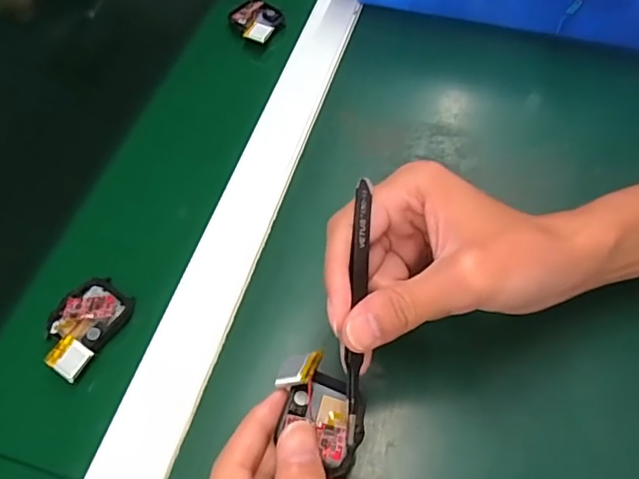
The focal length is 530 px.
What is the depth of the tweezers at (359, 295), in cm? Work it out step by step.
Opposite edges: (361, 178), (350, 447)
Real size across the line of sight ≈ 12.2 cm
Size in the image = sqrt((361 - 350)^2 + (447 - 178)^2) = 269 px
Depth = focal length * real size / size in the image = 530 * 12.2 / 269 = 24.0 cm
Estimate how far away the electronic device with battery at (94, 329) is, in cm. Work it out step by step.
Opposite edges: (115, 287), (46, 365)
Real size across the line of sight ≈ 6.2 cm
Size in the image = sqrt((115 - 46)^2 + (365 - 287)^2) = 104 px
Depth = focal length * real size / size in the image = 530 * 6.2 / 104 = 31.6 cm
